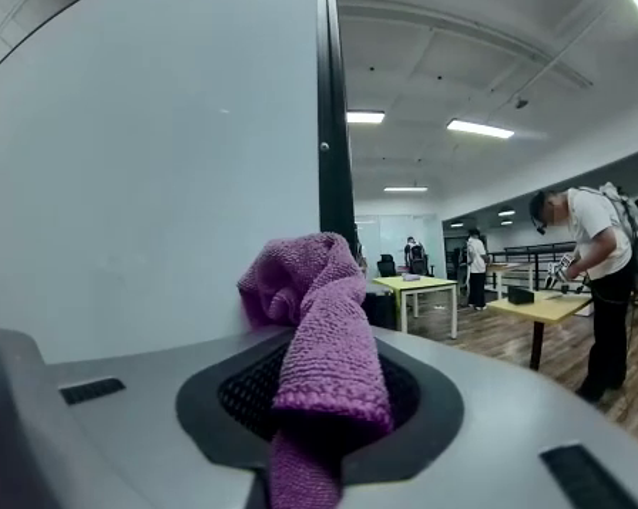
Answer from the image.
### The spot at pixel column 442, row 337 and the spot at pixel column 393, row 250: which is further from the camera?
spot at pixel column 393, row 250

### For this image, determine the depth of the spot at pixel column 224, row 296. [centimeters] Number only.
13.0

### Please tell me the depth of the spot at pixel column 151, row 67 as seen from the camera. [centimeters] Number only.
12.6

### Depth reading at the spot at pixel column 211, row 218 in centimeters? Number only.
13.0

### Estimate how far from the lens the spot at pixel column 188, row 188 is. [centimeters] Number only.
13.0

